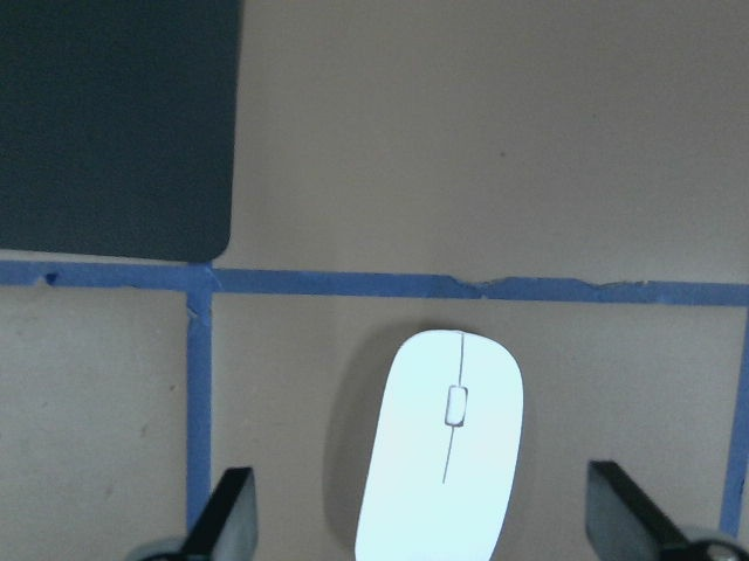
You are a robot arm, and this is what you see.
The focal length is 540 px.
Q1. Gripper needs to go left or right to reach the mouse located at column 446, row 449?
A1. Right.

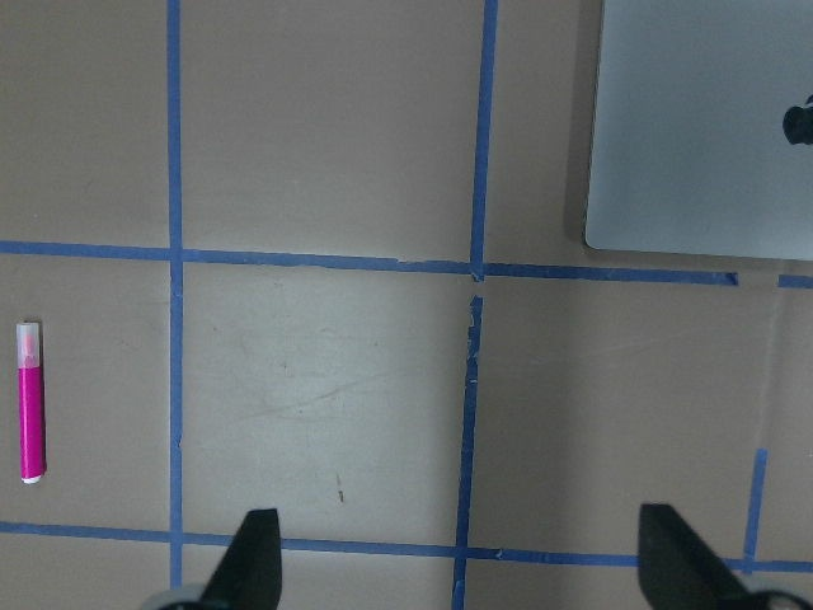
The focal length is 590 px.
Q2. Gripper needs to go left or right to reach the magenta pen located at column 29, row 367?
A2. Left.

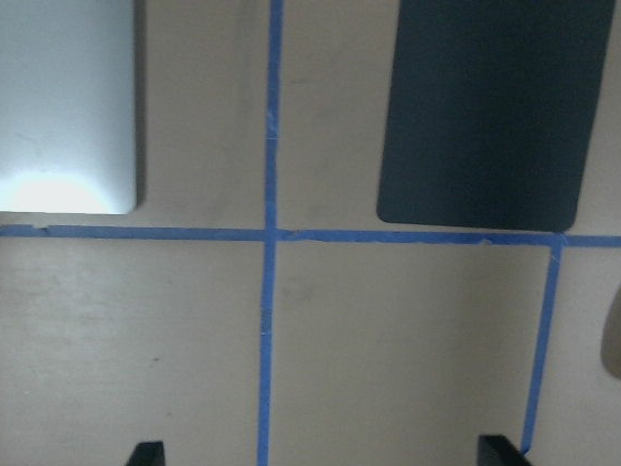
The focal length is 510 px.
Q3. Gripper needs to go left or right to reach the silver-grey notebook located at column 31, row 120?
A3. Left.

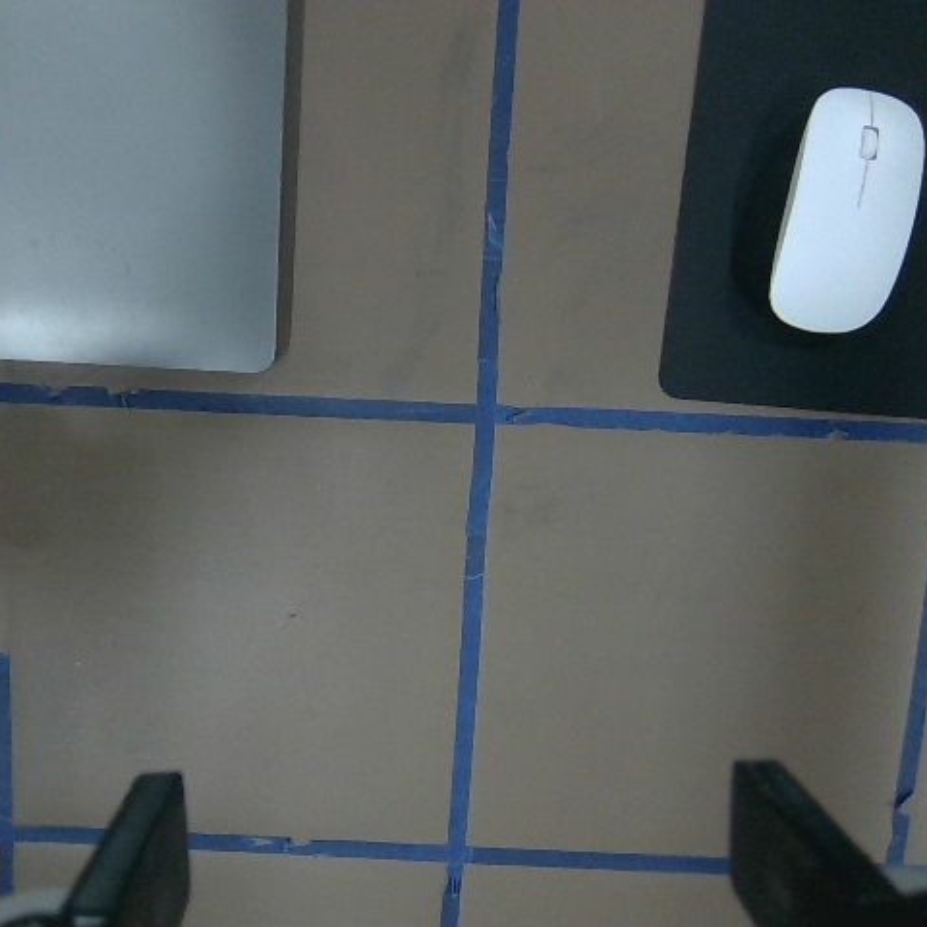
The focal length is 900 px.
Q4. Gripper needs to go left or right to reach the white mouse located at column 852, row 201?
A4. Right.

